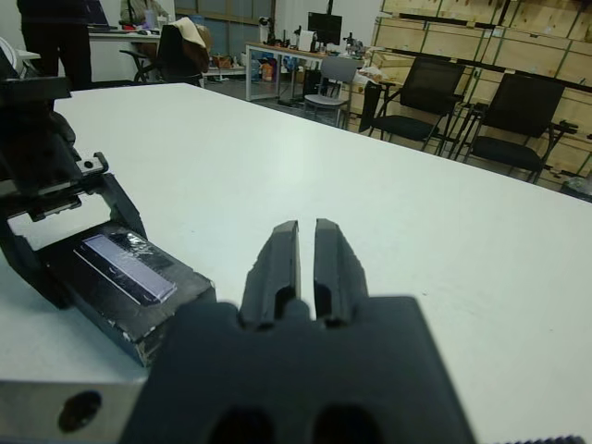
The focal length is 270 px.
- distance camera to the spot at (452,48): 252.2 cm
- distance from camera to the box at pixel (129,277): 18.0 cm
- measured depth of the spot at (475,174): 48.8 cm
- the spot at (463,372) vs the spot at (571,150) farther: the spot at (571,150)
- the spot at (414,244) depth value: 29.4 cm
